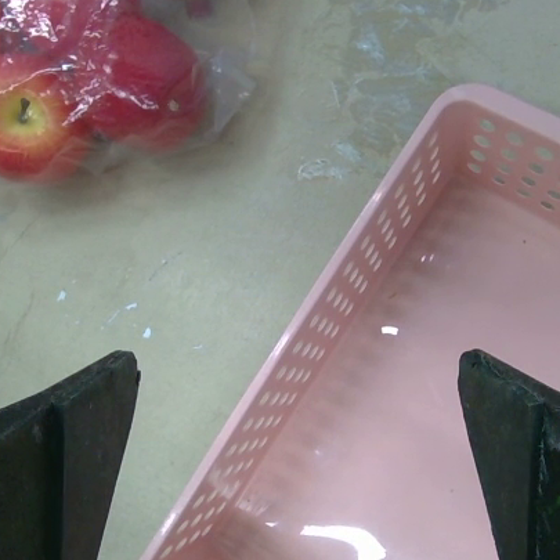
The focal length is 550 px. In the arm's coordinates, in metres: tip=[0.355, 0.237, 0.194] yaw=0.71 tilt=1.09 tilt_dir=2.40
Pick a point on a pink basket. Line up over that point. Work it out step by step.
Pink basket: pixel (329, 512)
Spot straight below the gripper: (369, 384)
Error right in the picture ~ -0.025 m
Error up in the picture ~ -0.074 m
Picture right, in the arm's axes = (cos(yaw), sin(yaw)) = (cos(0.71), sin(0.71)) = (0.758, 0.652)
Picture up, in the arm's axes = (-sin(yaw), cos(yaw)) = (-0.652, 0.758)
Move = error right * picture right + error up * picture up = -0.025 * (0.758, 0.652) + (-0.074) * (-0.652, 0.758) = (0.029, -0.072) m
New position = tip + move = (0.355, 0.237) + (0.029, -0.072) = (0.384, 0.165) m
Distance to move = sqrt(0.029**2 + (-0.072)**2) = 0.078 m
Lined up before moving (within 0.02 m)? 0.078 >= 0.02, so no
